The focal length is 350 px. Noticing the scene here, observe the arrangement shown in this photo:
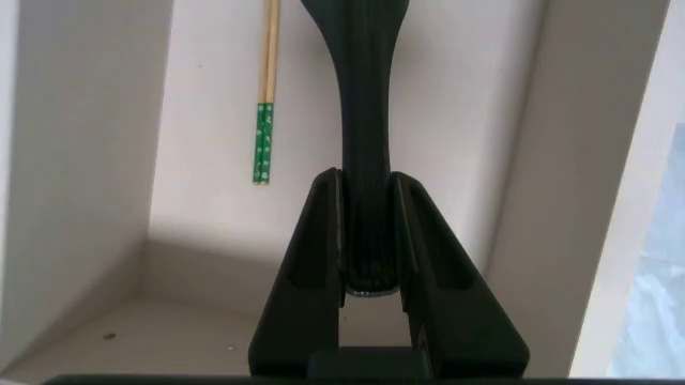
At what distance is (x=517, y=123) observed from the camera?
0.324 meters

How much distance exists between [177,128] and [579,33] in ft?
1.136

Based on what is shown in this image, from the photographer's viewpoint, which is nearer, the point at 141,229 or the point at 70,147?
the point at 70,147

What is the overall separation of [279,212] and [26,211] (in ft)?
0.618

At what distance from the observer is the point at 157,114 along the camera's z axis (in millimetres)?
325

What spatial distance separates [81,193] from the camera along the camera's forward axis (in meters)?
0.254

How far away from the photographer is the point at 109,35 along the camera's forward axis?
0.253m

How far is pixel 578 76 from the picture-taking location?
0.803 feet

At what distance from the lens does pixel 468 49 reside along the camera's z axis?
1.041 ft

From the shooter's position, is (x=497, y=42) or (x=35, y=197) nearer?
(x=35, y=197)

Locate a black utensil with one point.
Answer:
[362, 107]

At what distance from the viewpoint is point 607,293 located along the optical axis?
157mm

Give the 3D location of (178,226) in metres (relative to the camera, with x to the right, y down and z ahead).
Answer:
(-0.161, 0.034, 0.346)

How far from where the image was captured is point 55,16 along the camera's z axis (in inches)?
8.34

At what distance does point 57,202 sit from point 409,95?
0.291 meters

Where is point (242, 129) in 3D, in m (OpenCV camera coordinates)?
(-0.094, -0.060, 0.337)

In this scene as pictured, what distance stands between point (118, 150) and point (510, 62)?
13.76 inches
